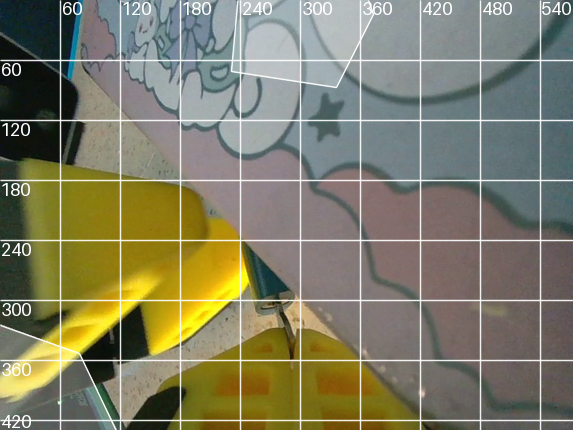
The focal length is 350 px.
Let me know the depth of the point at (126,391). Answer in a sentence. The depth is 26.1cm.
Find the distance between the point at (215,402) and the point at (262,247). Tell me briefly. Close to 2.8cm.
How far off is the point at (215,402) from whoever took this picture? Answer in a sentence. It's about 6.0cm away.
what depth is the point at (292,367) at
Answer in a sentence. It's 7.1cm away.
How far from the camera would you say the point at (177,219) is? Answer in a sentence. It's about 8.5cm away.
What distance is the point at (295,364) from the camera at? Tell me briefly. About 7.2cm from the camera.
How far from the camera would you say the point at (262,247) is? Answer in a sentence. It's about 6.5cm away.
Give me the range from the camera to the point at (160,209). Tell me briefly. Close to 8.3cm.
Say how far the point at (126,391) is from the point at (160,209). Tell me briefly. roughly 23.9cm
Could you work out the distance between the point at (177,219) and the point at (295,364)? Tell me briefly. ~4.3cm
